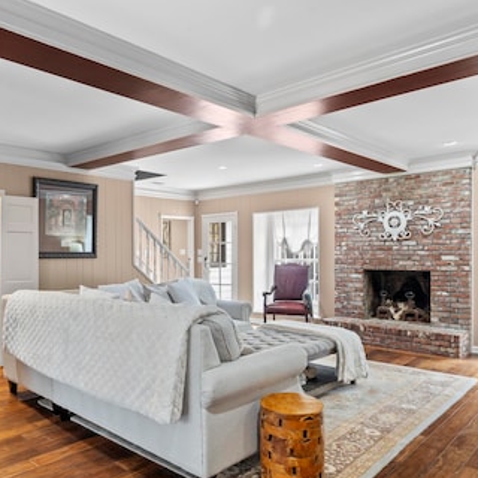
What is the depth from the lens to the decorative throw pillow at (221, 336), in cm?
259.0
